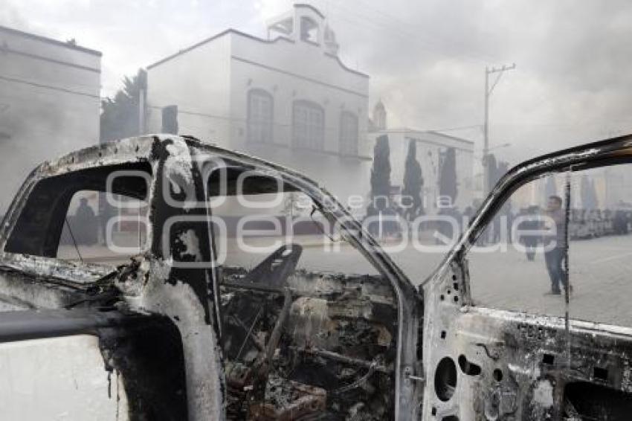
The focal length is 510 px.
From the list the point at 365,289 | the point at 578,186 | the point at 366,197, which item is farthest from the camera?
the point at 366,197

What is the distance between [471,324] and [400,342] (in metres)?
0.31

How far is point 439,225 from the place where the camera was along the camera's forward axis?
2566 cm

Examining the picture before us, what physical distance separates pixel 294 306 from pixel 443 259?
1125 millimetres

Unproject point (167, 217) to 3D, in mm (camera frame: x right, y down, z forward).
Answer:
(-426, 20, 1475)

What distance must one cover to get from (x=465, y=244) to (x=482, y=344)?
42cm

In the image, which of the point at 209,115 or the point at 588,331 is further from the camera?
the point at 209,115

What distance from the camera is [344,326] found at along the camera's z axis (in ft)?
9.40

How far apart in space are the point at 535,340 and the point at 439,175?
39.3 metres

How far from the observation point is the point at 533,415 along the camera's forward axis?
198 centimetres

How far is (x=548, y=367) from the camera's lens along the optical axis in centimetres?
197

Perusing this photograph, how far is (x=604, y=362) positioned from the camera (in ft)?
6.11

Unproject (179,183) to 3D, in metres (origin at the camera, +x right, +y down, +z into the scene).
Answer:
(-0.40, -0.08, 1.52)

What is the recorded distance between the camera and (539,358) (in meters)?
2.00

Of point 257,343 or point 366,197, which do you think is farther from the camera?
point 366,197

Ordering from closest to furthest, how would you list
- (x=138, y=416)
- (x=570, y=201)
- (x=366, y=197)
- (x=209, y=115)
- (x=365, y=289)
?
(x=138, y=416), (x=570, y=201), (x=365, y=289), (x=209, y=115), (x=366, y=197)

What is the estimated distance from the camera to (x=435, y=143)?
138 ft

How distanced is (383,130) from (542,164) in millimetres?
40808

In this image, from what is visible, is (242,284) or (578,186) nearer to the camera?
(578,186)

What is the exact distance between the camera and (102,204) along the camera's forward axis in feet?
56.9

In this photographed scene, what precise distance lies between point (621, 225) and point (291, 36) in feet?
67.2

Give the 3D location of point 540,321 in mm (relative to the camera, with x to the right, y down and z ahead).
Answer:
(915, 454, 2096)

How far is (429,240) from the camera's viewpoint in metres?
24.5
